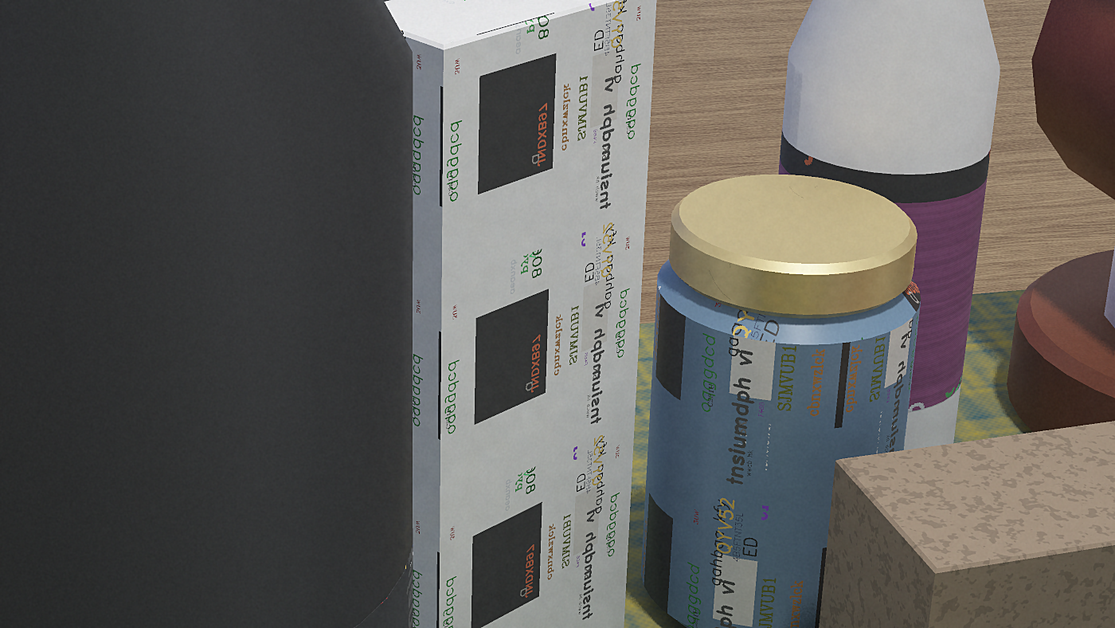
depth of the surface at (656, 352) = 56.4 cm
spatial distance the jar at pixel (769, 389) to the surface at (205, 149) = 29.5 cm
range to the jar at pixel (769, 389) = 53.8 cm
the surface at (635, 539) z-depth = 62.9 cm
